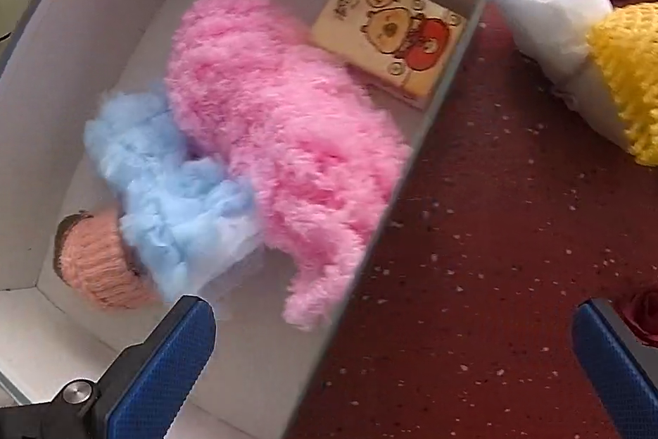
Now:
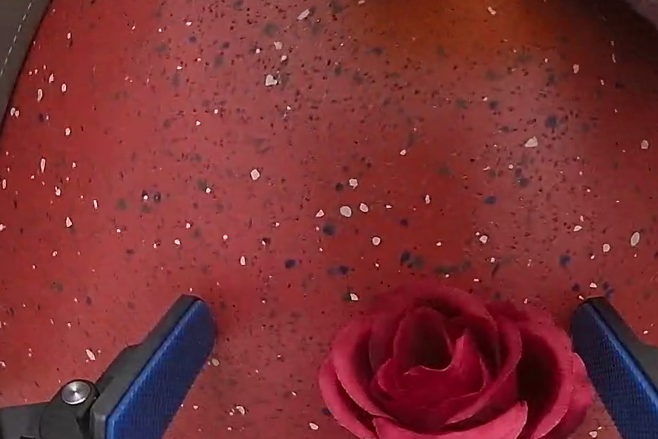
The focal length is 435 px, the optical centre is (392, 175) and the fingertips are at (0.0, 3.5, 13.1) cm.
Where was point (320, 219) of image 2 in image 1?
[597, 267]
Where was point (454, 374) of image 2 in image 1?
out of view
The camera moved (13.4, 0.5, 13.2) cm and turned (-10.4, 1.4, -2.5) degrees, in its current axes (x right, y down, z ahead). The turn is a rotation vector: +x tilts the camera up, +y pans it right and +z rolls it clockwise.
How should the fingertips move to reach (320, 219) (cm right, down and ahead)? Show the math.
Same point in image 1: (597, 267)
Lens distortion: too large to triangulate
Estimated depth ≈ 11.4 cm
Right of the camera = (x - centre x) · depth / focal length = (320 - 392) · 11.4 / 435 = -1.9 cm
Down from the camera = (y - centre y) · depth / focal length = (219 - 175) · 11.4 / 435 = 1.2 cm
From the fingertips = (right, down, depth) - fingertips = (-1.9, 1.2, 11.4) - (0.0, 3.5, 13.1) = (-1.9, -2.3, -1.7) cm
Would the fingertips close on that exact spot? no
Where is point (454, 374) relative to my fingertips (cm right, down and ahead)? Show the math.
Same point in image 1: out of view, so can't triangulate
Estimated depth ≈ 8.6 cm
Right of the camera ≈ 1.3 cm
Down from the camera ≈ 4.3 cm
From the fingertips = (right, down, depth) - fingertips = (1.3, 4.3, 8.6) - (0.0, 3.5, 13.1) = (1.3, 0.8, -4.5) cm
Would the fingertips close on that exact spot? maybe
